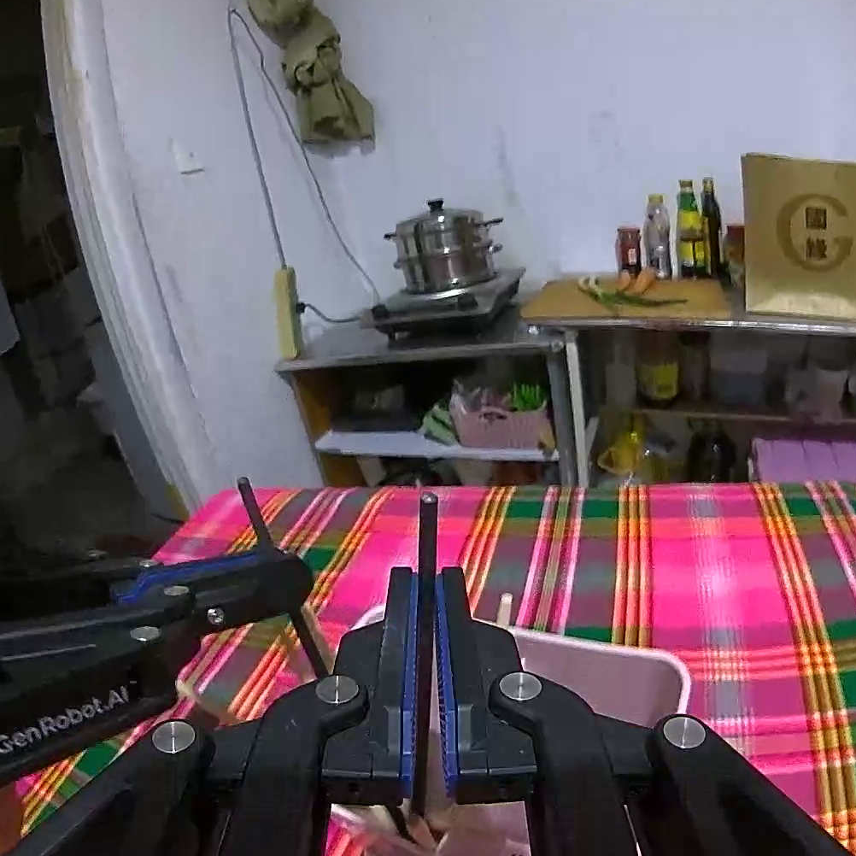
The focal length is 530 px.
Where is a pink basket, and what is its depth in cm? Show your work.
Pixel: (492, 428)
Edge pixels: (454, 423), (551, 430)
Size in the image = sqrt((551 - 454)^2 + (430 - 423)^2) = 97 px
Actual size: about 22.7 cm
Distance = focal length * actual size / size in the image = 530 * 22.7 / 97 = 124.0 cm
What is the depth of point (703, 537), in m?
0.416
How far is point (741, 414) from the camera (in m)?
1.171
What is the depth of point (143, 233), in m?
0.953
